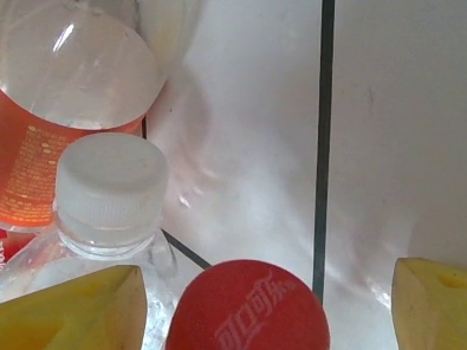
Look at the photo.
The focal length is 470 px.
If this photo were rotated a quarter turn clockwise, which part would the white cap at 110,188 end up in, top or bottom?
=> top
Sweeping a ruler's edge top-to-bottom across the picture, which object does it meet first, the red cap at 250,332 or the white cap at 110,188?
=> the white cap
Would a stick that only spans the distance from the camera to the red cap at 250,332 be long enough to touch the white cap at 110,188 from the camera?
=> no
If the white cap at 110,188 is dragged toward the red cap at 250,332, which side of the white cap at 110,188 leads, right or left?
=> right
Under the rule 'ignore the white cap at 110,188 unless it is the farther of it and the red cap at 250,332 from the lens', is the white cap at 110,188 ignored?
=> no
